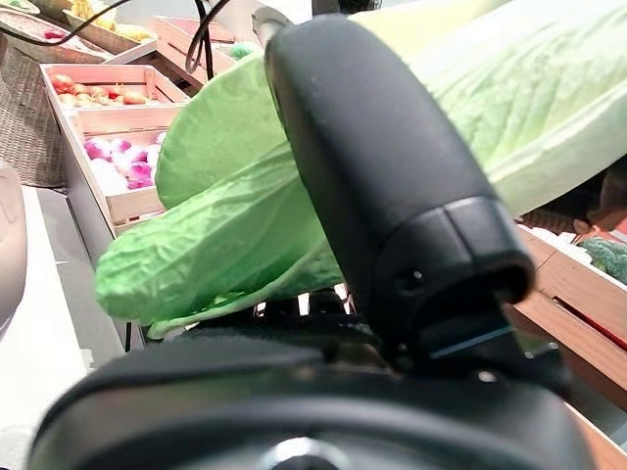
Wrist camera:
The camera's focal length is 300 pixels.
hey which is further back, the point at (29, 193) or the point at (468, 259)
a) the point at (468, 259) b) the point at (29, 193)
b)
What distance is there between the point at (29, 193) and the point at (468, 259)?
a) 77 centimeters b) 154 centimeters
b)
